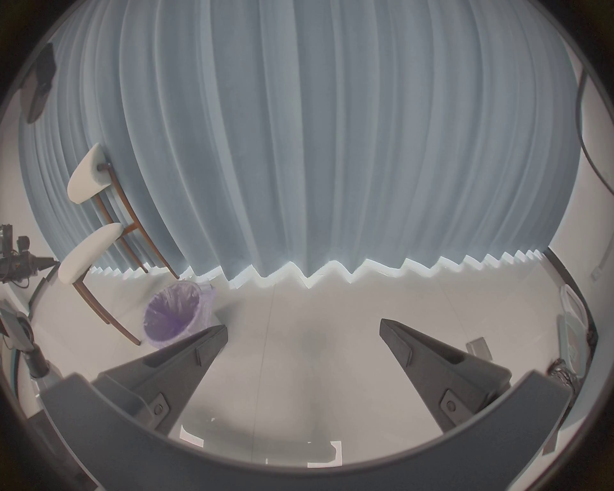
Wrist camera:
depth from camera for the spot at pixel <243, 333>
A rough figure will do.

57 centimeters

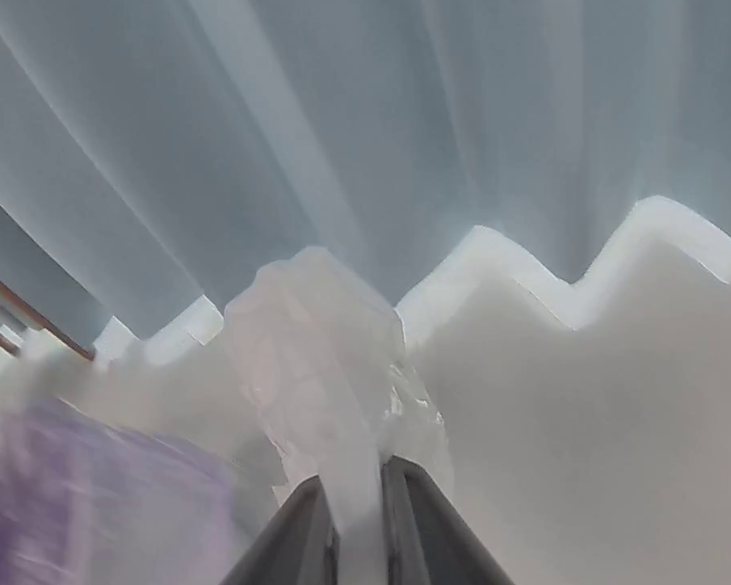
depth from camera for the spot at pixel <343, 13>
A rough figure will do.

26 centimeters

